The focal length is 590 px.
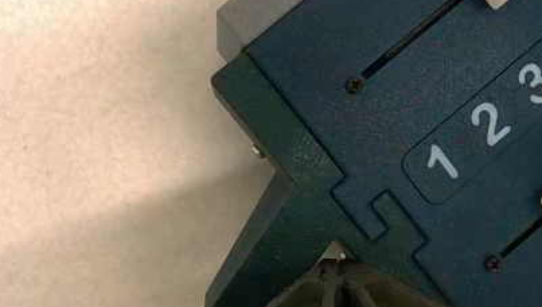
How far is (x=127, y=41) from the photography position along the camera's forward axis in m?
0.214

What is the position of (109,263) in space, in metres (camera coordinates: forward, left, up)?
(0.219, 0.060, -0.041)

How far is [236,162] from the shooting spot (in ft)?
0.726

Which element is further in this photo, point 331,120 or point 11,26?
point 11,26

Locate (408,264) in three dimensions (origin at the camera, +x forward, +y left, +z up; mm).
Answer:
(137, -33, -27)

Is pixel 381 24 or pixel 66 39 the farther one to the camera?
pixel 66 39

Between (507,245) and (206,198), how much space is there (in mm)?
116

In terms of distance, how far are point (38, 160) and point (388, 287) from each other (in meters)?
0.149

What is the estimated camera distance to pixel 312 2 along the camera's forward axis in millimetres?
131

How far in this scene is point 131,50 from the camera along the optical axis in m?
0.215

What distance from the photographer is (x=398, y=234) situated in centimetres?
13.7

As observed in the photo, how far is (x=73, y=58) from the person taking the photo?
0.700ft

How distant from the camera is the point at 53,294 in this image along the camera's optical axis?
218 millimetres

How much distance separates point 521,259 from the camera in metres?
0.140

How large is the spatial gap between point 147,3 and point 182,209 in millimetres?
76

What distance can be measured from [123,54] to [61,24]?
0.023 metres

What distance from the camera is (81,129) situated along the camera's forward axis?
0.215 metres

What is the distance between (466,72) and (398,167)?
1.08 inches

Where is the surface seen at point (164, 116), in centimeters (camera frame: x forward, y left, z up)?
(21.8, 3.9, 1.3)

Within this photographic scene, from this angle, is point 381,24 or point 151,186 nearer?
point 381,24

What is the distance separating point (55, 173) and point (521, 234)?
159mm
